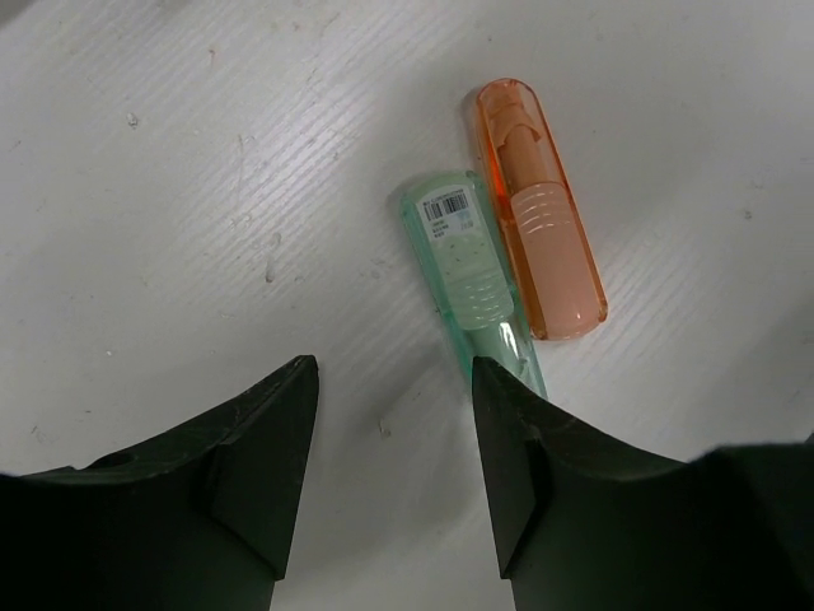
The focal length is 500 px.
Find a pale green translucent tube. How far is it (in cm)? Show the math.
Position in the image: (448, 217)
Endpoints: (437, 302), (511, 279)
Size in pixels = sqrt((511 - 437)**2 + (302 - 279)**2) = 77 px
Physical size ~ 2.5 cm
Depth = focal length * physical size / size in pixels = 500 * 2.5 / 77 = 16.2 cm
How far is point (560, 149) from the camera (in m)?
0.17
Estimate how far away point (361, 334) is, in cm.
15.9
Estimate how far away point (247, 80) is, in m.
0.16
